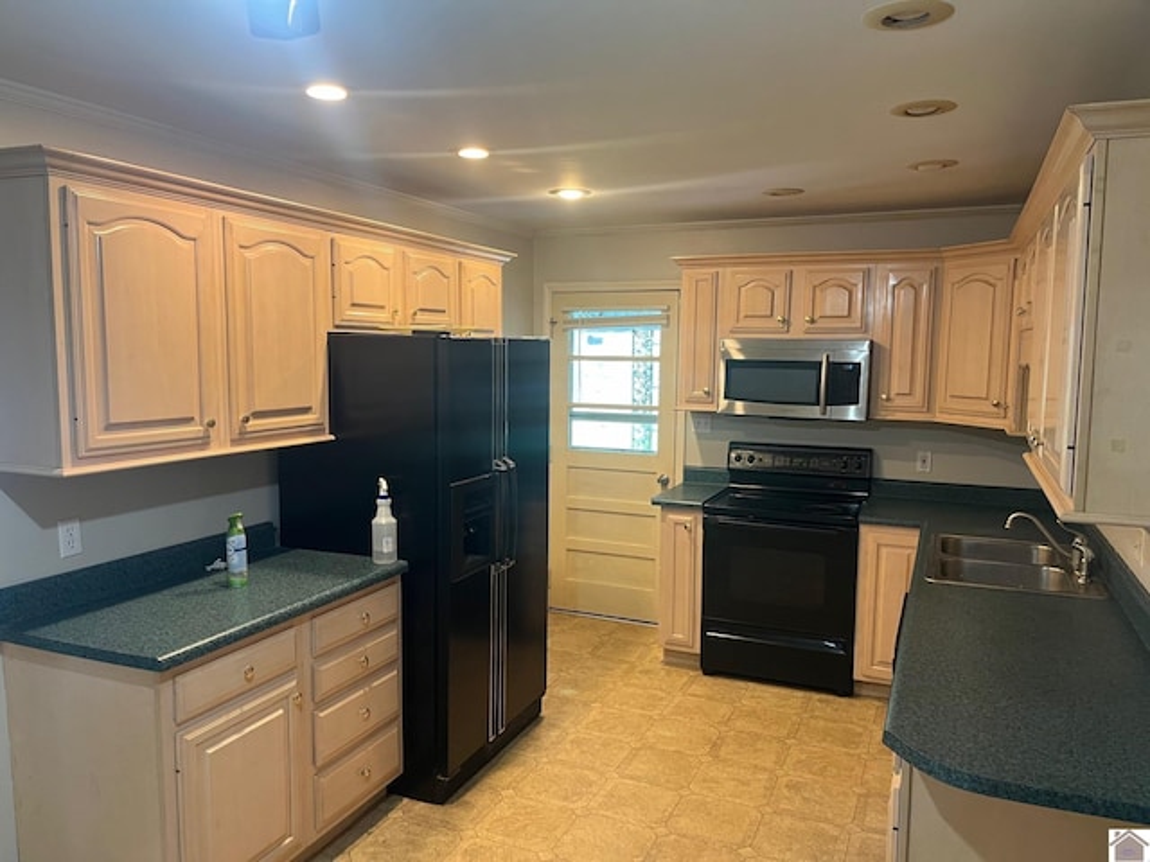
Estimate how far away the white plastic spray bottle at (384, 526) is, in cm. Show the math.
Edge pixels: (383, 476), (383, 564)
Actual size ≈ 31.1 cm
Apparent size = 564 - 476 = 88 px
Focal length ≈ 840 px
Distance = focal length × actual size / apparent size = 840 × 31.1 / 88 = 296.9 cm
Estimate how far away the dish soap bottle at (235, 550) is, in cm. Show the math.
Edge pixels: (234, 513), (237, 587)
Actual size ≈ 24.5 cm
Apparent size = √((237 - 234)² + (587 - 513)²) = 74 px
Distance = focal length × actual size / apparent size = 840 × 24.5 / 74 = 278.1 cm
